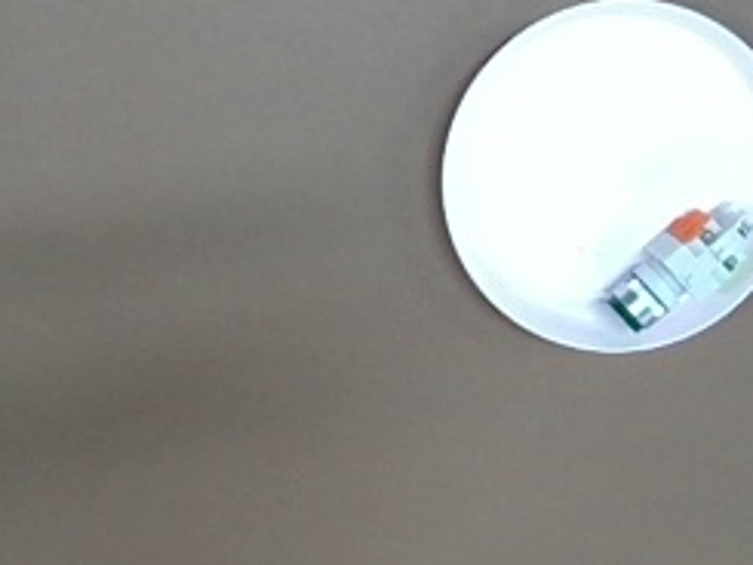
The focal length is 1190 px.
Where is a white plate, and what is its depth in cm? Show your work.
Position in the image: (625, 115)
Opposite edges: (620, 1), (620, 351)
Apparent size = 351 − 1 = 350 px
Actual size ≈ 18.3 cm
Distance = focal length × actual size / apparent size = 1190 × 18.3 / 350 = 62.2 cm
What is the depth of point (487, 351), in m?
0.65
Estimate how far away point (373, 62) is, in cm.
62.7
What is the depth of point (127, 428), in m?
0.66
